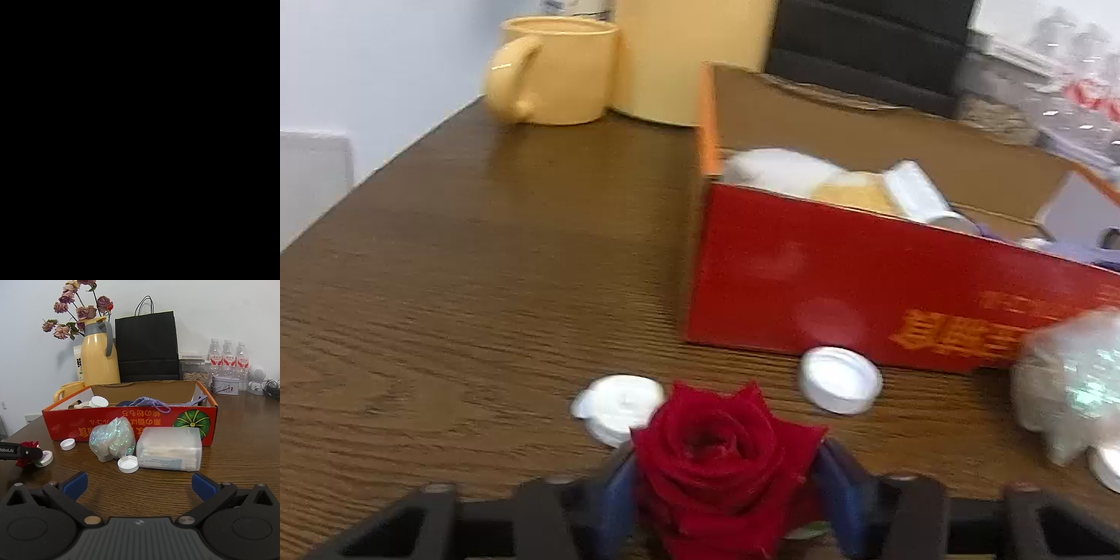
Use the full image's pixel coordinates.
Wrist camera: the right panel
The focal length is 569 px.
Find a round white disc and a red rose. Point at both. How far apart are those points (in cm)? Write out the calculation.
Round white disc: pixel (621, 408), depth ~ 18.3 cm
Red rose: pixel (725, 464), depth ~ 12.8 cm
Offset across the image ~ 3.5 cm
Depth offset = 18.3 - 12.8 = 5.5 cm
Straight-line distance = sqrt(offset across the image**2 + depth offset**2) = sqrt(3.5**2 + 5.5**2) = 6.5 cm
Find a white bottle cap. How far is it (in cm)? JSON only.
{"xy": [840, 380], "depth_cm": 21.4}
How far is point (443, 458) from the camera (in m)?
0.160
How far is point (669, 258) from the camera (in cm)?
28.3
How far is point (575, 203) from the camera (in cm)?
31.5
